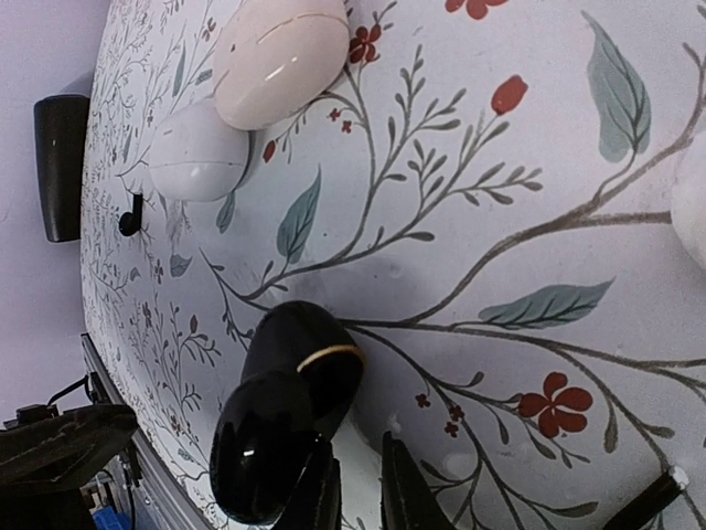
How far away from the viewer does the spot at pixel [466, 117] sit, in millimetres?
77
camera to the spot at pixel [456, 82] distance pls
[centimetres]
7.8
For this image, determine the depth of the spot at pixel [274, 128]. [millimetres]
123
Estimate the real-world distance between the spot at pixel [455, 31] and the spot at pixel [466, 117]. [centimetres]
2.3
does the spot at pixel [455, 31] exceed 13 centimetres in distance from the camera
no
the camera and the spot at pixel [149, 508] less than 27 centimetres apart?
no
